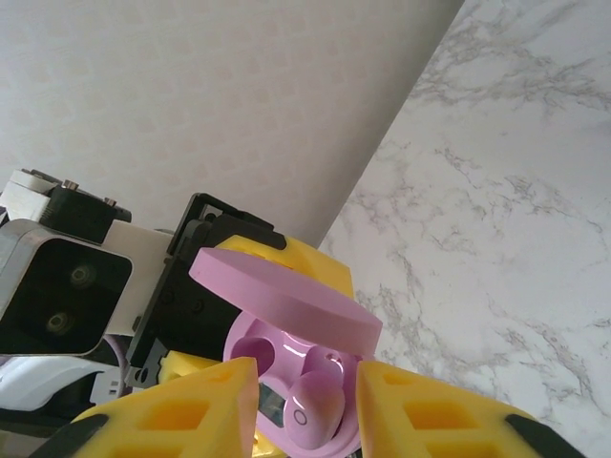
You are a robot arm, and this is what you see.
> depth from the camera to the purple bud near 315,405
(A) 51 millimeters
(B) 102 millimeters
B
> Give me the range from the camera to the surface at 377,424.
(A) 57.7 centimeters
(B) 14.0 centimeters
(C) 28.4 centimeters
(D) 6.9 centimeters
D
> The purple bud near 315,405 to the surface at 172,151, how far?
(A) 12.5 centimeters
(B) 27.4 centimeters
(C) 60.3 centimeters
C
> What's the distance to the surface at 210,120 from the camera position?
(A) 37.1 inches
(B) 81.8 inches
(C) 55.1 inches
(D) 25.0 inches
D
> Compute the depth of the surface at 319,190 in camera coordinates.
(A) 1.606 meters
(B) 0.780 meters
B
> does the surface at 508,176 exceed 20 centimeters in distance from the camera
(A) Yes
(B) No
A
